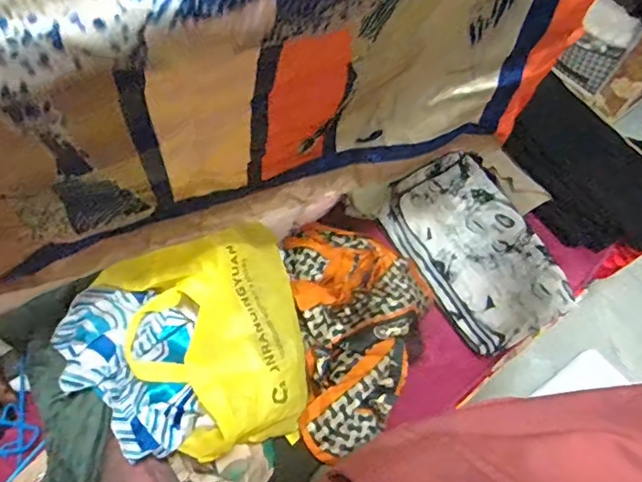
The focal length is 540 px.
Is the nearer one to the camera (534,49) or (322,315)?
(534,49)

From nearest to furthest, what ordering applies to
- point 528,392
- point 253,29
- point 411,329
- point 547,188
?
1. point 253,29
2. point 411,329
3. point 547,188
4. point 528,392

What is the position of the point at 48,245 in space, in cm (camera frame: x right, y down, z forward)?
(-29.4, 0.5, 58.3)

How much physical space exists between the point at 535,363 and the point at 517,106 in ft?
2.931

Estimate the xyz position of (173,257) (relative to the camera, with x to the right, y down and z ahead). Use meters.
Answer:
(-0.208, 0.023, 0.762)

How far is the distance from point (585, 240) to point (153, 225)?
79.0cm

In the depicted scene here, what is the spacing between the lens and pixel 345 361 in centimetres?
81.7

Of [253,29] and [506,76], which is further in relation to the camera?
[506,76]

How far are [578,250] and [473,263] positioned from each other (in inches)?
8.08

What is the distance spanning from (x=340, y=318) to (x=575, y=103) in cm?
63.4

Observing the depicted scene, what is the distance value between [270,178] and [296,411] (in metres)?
0.331

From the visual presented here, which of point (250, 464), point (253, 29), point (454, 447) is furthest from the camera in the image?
point (250, 464)

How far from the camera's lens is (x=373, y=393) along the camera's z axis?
79.4cm

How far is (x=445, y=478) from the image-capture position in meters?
0.244

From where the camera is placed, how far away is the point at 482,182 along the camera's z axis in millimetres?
1070

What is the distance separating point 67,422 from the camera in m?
0.758

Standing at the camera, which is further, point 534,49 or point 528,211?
point 528,211

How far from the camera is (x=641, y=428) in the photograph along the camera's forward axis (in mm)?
239

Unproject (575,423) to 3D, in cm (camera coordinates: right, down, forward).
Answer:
(12.4, 8.9, 26.2)

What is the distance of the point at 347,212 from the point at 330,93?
1.448ft

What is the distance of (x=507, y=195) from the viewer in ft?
3.483

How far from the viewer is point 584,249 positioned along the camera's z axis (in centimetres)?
101.5

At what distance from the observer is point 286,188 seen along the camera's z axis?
71.1 centimetres
